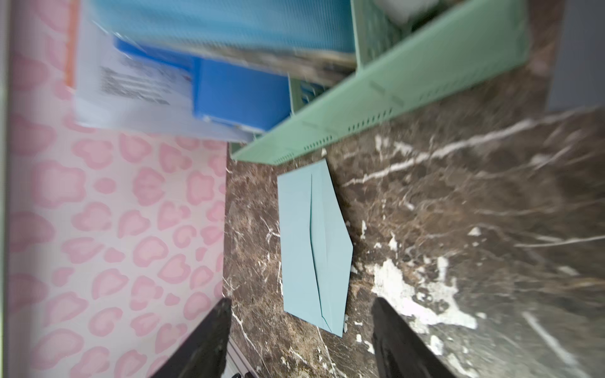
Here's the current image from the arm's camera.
Q1. Under 10 centimetres from my fingertips to the envelope at [316, 240]?
A1. No.

Q2. What is the lateral distance, with direction, from the gripper tips to the green file organizer at [473, 42]? Reply in plain English.
A2. 11 centimetres to the right, roughly.

